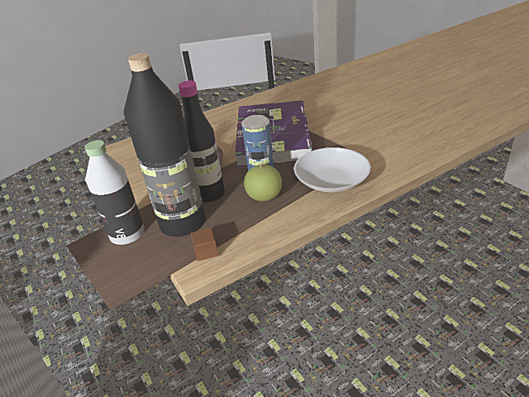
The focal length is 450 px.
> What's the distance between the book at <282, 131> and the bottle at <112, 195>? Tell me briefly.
roughly 42.9 centimeters
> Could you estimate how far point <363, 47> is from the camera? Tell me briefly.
It's about 360.3 centimeters away.
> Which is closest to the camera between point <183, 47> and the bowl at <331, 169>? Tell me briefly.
The bowl at <331, 169> sits closer.
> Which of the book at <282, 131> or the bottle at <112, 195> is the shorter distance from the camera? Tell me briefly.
I'd say the bottle.
